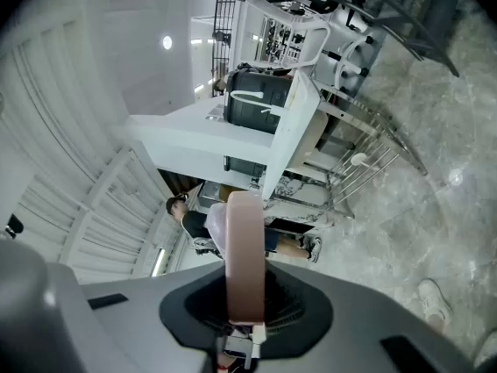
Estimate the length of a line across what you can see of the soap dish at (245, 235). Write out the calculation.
Physical span ≈ 2.6 cm
Edge pixels: (224, 258), (265, 258)
Apparent span = 265 − 224 = 41 px
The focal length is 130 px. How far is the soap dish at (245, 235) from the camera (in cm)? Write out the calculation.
Distance from the camera = focal length × physical span / apparent span = 130 × 2.6 / 41 = 8.2 cm
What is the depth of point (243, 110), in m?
1.181
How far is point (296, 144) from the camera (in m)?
0.528
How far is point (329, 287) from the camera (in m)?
0.060
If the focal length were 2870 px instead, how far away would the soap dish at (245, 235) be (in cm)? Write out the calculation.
Distance from the camera = focal length × physical span / apparent span = 2870 × 2.6 / 41 = 182.0 cm
